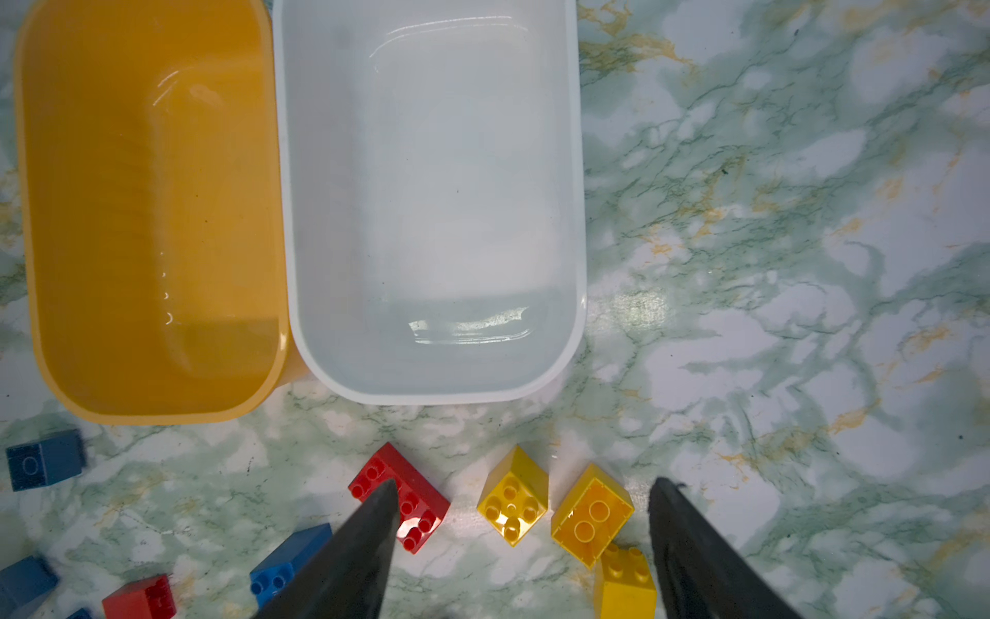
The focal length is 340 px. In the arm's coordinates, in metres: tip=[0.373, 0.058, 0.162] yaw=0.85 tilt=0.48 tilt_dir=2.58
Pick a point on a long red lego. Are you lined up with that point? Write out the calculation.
Long red lego: pixel (424, 506)
Going straight down, the gripper lands at: (535, 380)
Gap right in the picture: about -0.075 m
Gap up in the picture: about -0.077 m
Picture right, in the arm's axes = (cos(yaw), sin(yaw)) = (cos(0.85), sin(0.85)) = (0.660, 0.751)
Picture up, in the arm's axes = (-sin(yaw), cos(yaw)) = (-0.751, 0.660)
Move = gap right * picture right + gap up * picture up = -0.075 * (0.660, 0.751) + (-0.077) * (-0.751, 0.660) = (0.008, -0.107) m
New position = tip + move = (0.373, 0.058) + (0.008, -0.107) = (0.381, -0.049) m
Length of the move = sqrt(0.008^2 + (-0.107)^2) = 0.107 m
Lined up (within 0.02 m)? 0.107 >= 0.02, so no
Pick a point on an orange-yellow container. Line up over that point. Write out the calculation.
Orange-yellow container: pixel (146, 82)
Going straight down, the gripper lands at: (535, 380)
Gap right in the picture: about -0.278 m
Gap up in the picture: about 0.200 m
Picture right, in the arm's axes = (cos(yaw), sin(yaw)) = (cos(0.85), sin(0.85)) = (0.660, 0.751)
Picture up, in the arm's axes = (-sin(yaw), cos(yaw)) = (-0.751, 0.660)
Move = gap right * picture right + gap up * picture up = -0.278 * (0.660, 0.751) + 0.200 * (-0.751, 0.660) = (-0.334, -0.077) m
New position = tip + move = (0.373, 0.058) + (-0.334, -0.077) = (0.039, -0.019) m
Length of the move = sqrt((-0.334)^2 + (-0.077)^2) = 0.343 m
Lined up before the move (within 0.02 m)? 0.343 >= 0.02, so no
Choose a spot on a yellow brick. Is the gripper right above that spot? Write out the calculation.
Yellow brick: pixel (596, 508)
Going straight down, the gripper lands at: (535, 380)
Gap right in the picture: about 0.019 m
Gap up in the picture: about 0.005 m (measured parallel to the ground, though from here the point appears below the landing spot)
Picture right, in the arm's axes = (cos(yaw), sin(yaw)) = (cos(0.85), sin(0.85)) = (0.660, 0.751)
Picture up, in the arm's axes = (-sin(yaw), cos(yaw)) = (-0.751, 0.660)
Move = gap right * picture right + gap up * picture up = 0.019 * (0.660, 0.751) + 0.005 * (-0.751, 0.660) = (0.009, 0.018) m
New position = tip + move = (0.373, 0.058) + (0.009, 0.018) = (0.382, 0.076) m
Length of the move = sqrt(0.009^2 + 0.018^2) = 0.02012 m
Lined up (within 0.02 m)? 0.02012 >= 0.02, so no
